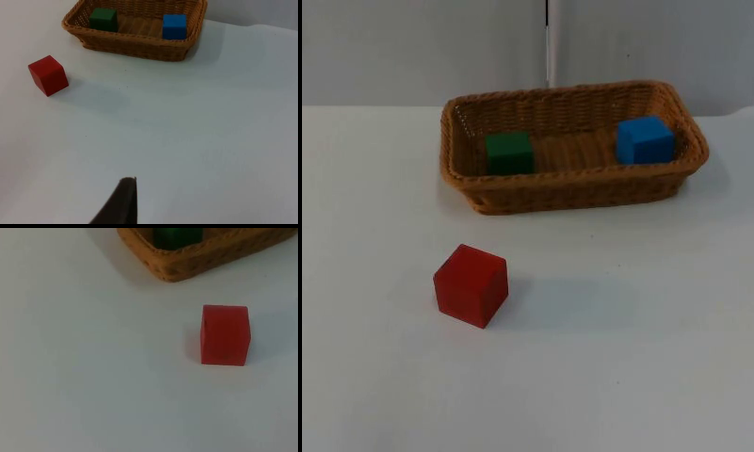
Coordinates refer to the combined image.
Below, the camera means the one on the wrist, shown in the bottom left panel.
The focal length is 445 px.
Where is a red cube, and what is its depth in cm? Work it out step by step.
Location: (224, 336)
Endpoints: (224, 364), (226, 306)
Size in pixels = sqrt((226 - 224)^2 + (364 - 306)^2) = 58 px
True size: about 6.6 cm
Distance from the camera = focal length * true size / size in pixels = 445 * 6.6 / 58 = 50.6 cm
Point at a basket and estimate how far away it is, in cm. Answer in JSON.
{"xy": [215, 255], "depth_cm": 59.0}
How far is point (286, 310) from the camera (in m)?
0.567
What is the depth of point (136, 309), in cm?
57.0
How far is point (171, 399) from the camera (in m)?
0.479
